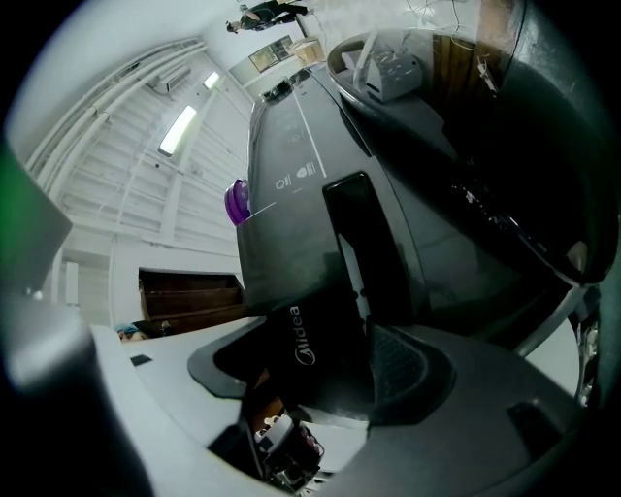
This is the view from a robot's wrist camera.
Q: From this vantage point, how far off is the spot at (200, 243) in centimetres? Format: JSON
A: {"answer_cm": 169}
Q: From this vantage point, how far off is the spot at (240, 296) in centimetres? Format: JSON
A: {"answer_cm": 183}
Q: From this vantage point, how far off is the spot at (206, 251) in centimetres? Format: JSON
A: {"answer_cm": 152}
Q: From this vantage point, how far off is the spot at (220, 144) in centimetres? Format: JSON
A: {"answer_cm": 240}
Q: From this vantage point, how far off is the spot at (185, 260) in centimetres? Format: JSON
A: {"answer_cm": 125}
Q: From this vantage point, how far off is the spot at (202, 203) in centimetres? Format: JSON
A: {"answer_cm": 185}
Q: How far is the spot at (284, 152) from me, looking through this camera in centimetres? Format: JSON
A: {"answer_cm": 14}
